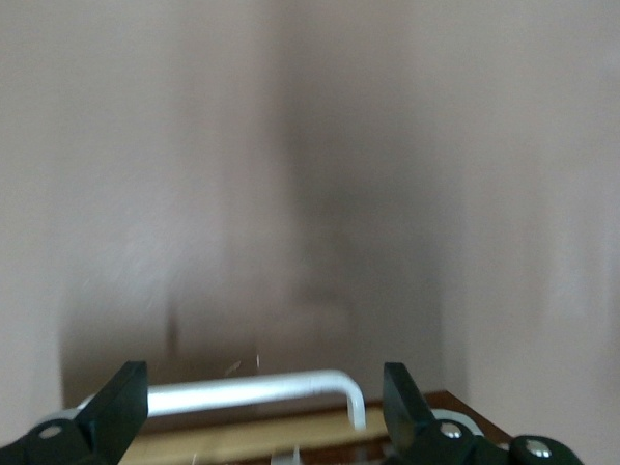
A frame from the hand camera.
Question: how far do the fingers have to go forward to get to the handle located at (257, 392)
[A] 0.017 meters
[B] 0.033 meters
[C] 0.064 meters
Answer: [C] 0.064 meters

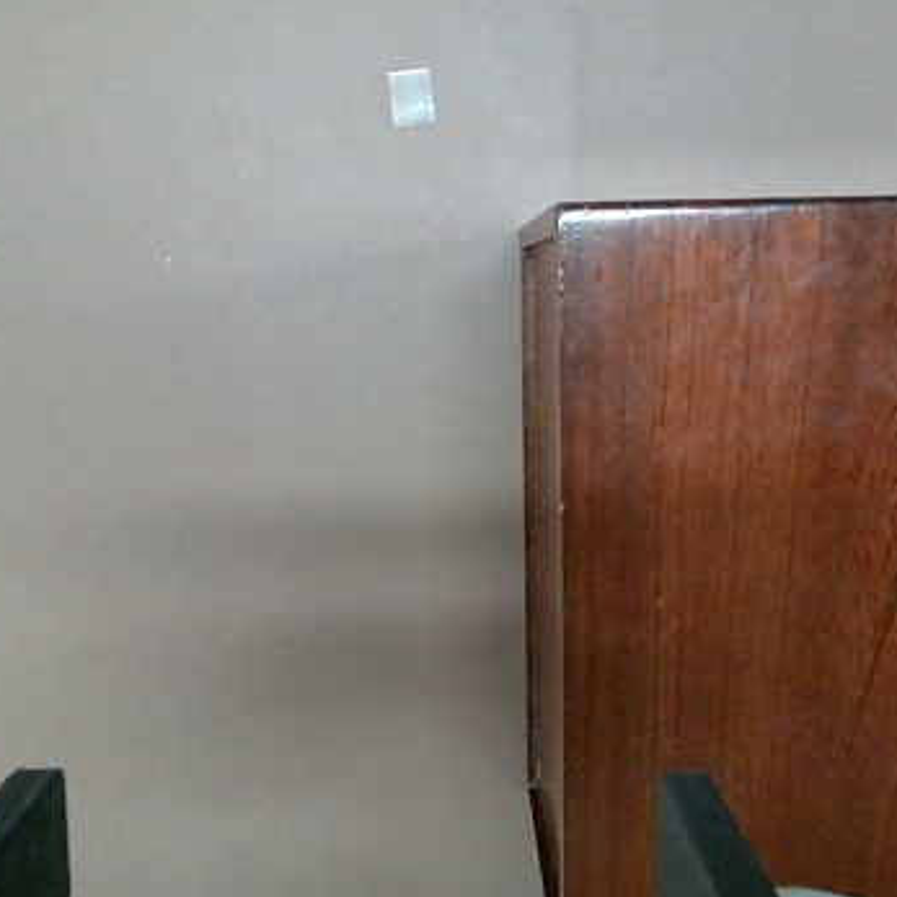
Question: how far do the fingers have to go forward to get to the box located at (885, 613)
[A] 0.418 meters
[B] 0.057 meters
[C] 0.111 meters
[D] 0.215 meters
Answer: [D] 0.215 meters

